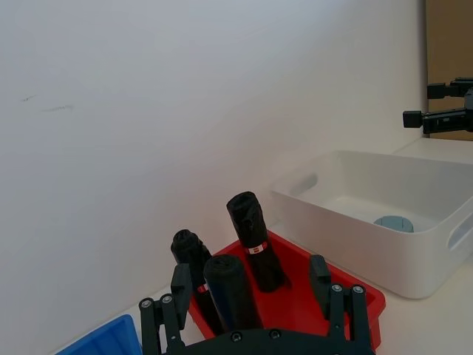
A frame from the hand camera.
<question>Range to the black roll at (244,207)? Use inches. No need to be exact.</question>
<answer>The camera is 15 inches from the black roll at (244,207).</answer>
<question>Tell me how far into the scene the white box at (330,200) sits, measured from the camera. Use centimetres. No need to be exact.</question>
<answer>Around 63 centimetres.</answer>
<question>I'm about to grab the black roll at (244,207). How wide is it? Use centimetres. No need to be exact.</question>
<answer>I'd say 4 centimetres.</answer>
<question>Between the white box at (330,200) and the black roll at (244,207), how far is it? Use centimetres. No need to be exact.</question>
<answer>They're about 31 centimetres apart.</answer>
